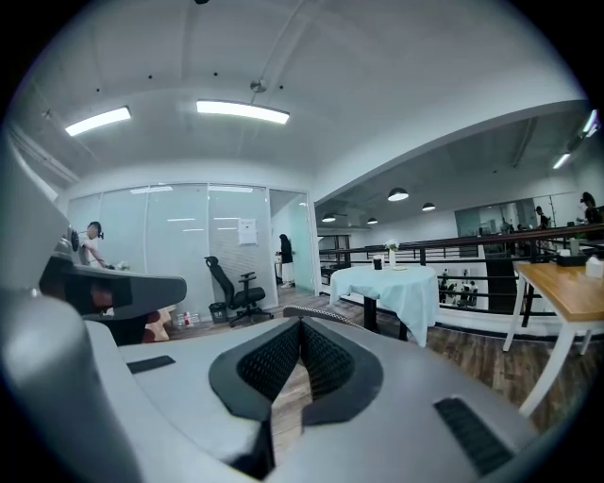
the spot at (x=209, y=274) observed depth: 2.05 metres
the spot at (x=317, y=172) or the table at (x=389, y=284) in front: the table at (x=389, y=284)
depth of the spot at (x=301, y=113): 2.03 metres
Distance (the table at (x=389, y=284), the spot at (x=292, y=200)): 2.96 metres
